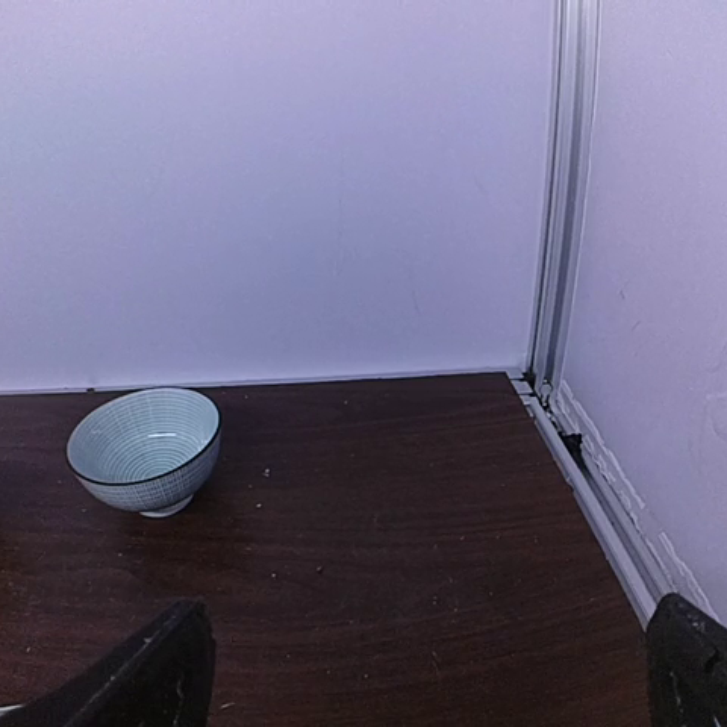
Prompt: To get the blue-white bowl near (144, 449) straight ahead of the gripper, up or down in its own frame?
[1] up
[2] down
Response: [2]

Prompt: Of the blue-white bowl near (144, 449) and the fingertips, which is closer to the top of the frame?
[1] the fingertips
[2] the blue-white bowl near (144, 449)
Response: [2]

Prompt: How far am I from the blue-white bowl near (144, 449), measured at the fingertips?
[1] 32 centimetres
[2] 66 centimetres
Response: [1]

